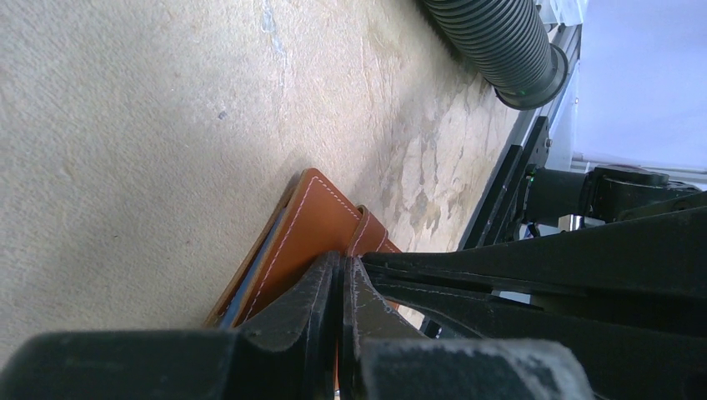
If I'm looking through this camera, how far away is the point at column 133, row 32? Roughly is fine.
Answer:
9 centimetres
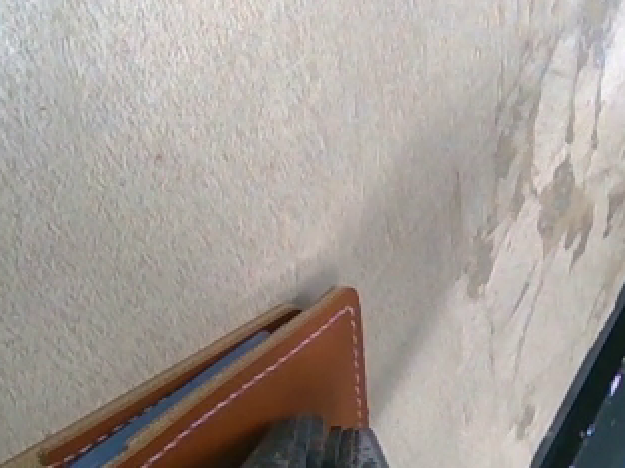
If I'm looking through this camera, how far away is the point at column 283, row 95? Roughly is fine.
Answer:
15 centimetres
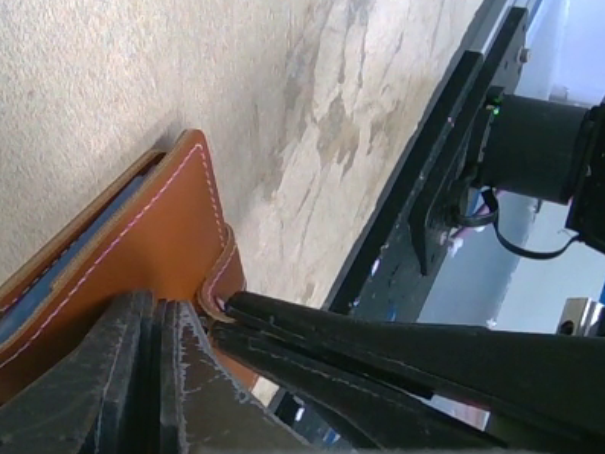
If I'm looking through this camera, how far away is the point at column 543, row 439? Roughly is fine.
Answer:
13 centimetres
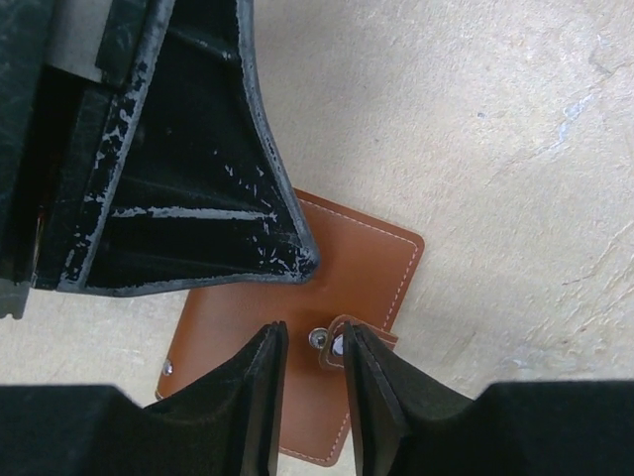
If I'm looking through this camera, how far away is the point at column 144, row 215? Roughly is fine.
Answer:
10 centimetres
